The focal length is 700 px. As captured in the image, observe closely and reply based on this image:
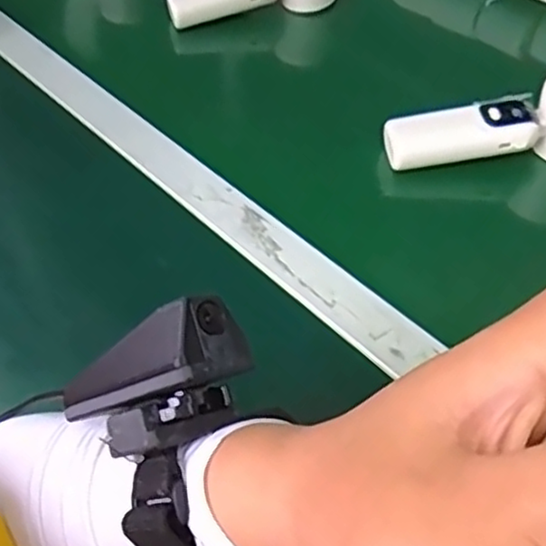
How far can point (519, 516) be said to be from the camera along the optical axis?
12.4cm

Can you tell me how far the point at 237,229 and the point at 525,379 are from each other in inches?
14.54

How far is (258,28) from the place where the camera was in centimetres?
72.4

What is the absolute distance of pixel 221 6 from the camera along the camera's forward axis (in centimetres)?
69.5

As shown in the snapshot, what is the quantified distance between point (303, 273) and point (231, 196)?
8.8 cm

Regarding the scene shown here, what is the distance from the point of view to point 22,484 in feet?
0.867

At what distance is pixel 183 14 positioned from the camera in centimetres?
68.7

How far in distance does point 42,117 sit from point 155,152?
0.123 m

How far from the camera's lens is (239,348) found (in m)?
0.225

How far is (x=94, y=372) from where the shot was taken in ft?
0.777

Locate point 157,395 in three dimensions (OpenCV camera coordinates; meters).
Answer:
(-0.036, 0.038, 0.212)

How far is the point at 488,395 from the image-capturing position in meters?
0.152

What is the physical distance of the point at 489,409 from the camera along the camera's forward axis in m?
0.151

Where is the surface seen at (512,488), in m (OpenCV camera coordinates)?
(0.042, 0.039, 0.126)

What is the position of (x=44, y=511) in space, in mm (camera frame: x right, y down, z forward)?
(-88, 92, 255)
